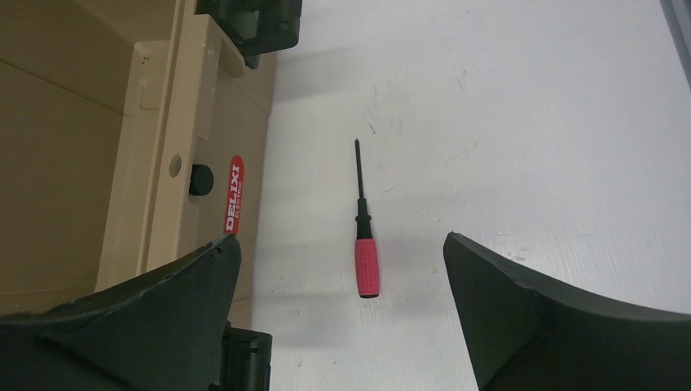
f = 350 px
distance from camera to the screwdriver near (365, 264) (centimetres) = 33.3
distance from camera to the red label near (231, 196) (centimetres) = 31.6
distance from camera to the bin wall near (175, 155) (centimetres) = 21.7
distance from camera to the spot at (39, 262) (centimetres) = 34.0
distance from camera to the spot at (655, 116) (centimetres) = 32.0
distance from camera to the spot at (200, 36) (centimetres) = 22.7
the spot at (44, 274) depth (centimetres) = 34.3
